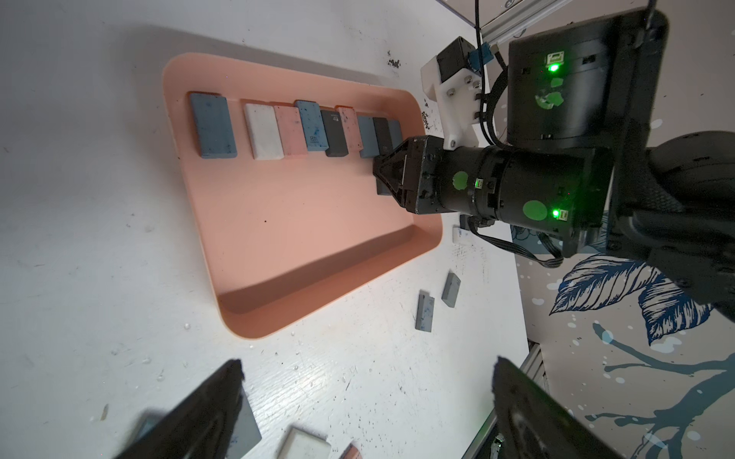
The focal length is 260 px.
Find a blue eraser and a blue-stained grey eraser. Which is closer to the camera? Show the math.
Blue eraser: pixel (312, 123), depth ~ 25.7 cm
Blue-stained grey eraser: pixel (210, 109), depth ~ 19.9 cm
Compare the depths: 19.9 < 25.7
Closer to the camera: blue-stained grey eraser
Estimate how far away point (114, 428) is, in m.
0.16
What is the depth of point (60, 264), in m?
0.15
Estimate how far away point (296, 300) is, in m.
0.23
